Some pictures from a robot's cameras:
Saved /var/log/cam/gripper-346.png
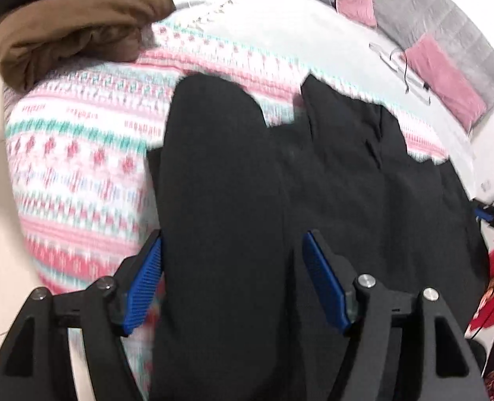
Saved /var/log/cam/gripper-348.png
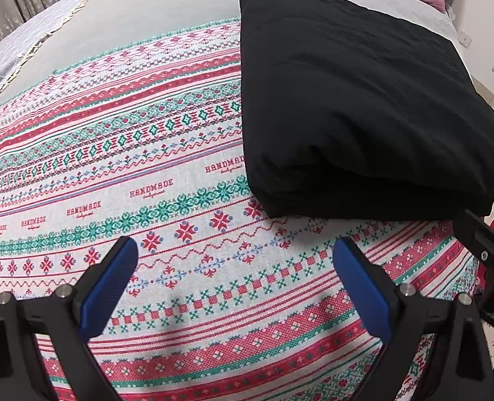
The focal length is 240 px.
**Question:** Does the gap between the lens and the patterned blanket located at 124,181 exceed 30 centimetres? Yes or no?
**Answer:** No

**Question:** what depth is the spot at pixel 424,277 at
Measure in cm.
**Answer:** 18.1 centimetres

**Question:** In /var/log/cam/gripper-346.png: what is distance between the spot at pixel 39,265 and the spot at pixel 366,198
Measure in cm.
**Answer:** 30.8 centimetres

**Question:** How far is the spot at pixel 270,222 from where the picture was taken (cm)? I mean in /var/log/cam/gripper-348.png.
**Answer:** 19.3 centimetres

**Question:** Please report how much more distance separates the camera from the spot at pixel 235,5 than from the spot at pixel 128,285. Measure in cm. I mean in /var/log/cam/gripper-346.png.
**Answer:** 46.1 centimetres

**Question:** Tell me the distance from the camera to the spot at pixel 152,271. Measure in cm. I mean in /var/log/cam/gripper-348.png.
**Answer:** 17.3 centimetres

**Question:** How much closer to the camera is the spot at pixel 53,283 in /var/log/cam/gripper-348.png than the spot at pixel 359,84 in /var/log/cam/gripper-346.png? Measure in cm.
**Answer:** 37.1 centimetres

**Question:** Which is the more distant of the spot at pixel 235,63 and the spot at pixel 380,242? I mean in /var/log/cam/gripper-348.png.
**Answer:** The spot at pixel 235,63

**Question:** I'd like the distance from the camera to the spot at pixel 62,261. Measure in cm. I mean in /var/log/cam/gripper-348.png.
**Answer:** 16.4 centimetres

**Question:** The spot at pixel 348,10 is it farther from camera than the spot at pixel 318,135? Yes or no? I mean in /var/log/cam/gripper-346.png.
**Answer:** Yes

